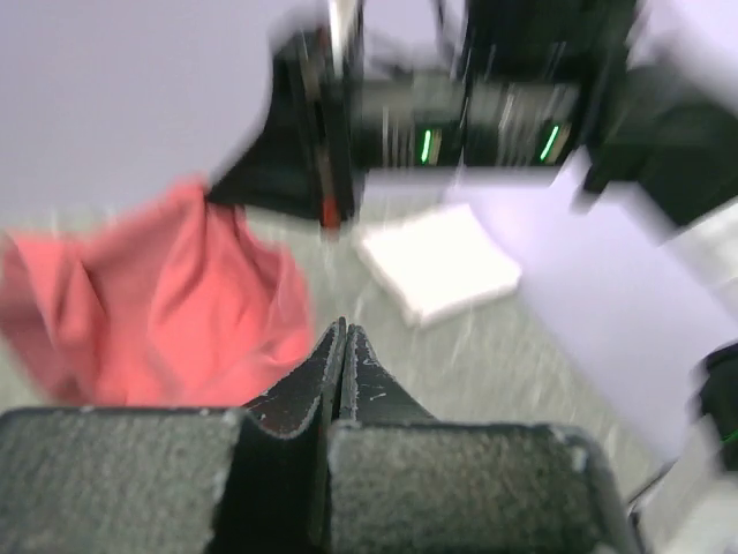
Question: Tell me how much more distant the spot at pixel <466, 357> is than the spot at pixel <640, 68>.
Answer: 57.2 cm.

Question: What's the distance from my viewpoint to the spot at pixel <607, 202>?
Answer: 78.4 cm.

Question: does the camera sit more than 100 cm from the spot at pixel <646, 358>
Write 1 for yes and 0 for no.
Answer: 0

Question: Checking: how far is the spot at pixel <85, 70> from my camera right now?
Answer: 55.3 cm.

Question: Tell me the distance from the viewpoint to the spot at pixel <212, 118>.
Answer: 67.7 cm.

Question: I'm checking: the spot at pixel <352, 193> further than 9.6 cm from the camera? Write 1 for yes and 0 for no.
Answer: 1

